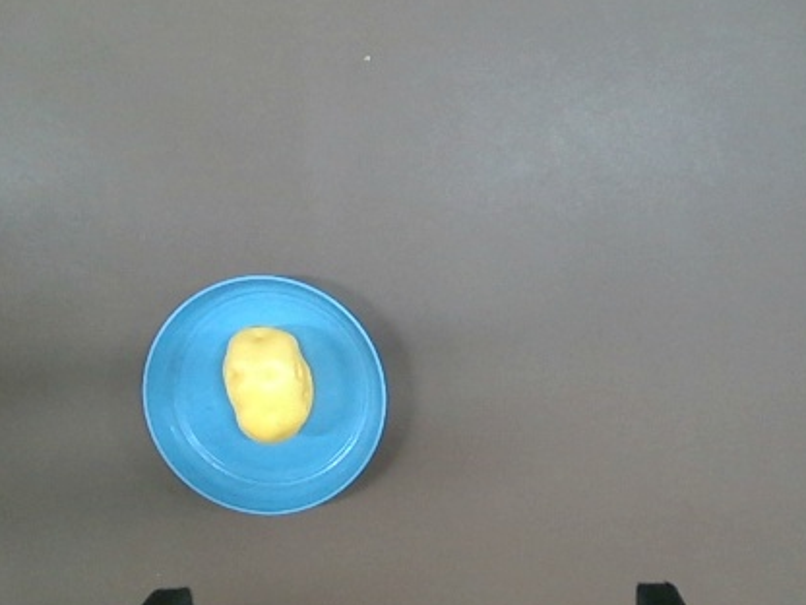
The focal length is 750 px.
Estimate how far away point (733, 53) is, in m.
0.587
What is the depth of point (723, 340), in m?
0.619
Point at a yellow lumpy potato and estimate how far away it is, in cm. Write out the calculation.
Location: (270, 384)
Edges: (268, 328), (268, 443)
Span in pixels = 443 - 328 = 115 px
Physical span ≈ 9.1 cm
Depth = focal length · physical span / span in pixels = 750 · 9.1 / 115 = 59.3 cm
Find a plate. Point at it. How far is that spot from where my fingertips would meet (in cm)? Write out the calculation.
Where the fingertips would meet: at (416, 598), depth ≈ 16.4 cm
Plate: at (243, 476), depth ≈ 62.4 cm
Ahead = object depth - fingertip depth = 62.4 - 16.4 = 46.0 cm
Right of the fingertips ≈ -17.5 cm
Down from the fingertips ≈ 6.6 cm
Distance = √(ahead² + right² + down²) = √(46.0² + (-17.5)² + 6.6²) = 49.7 cm
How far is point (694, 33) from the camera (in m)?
0.585
